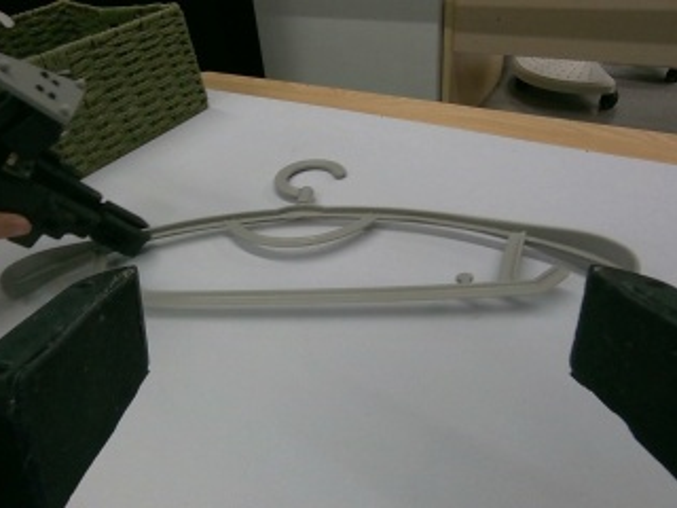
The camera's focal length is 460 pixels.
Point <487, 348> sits 25.5 centimetres from the camera.
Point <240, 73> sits 156.6 centimetres from the camera.
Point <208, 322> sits 29.0 centimetres from the camera.
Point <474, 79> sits 165.6 centimetres from the camera.
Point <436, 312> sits 27.8 centimetres from the camera.
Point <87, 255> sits 35.9 centimetres from the camera.
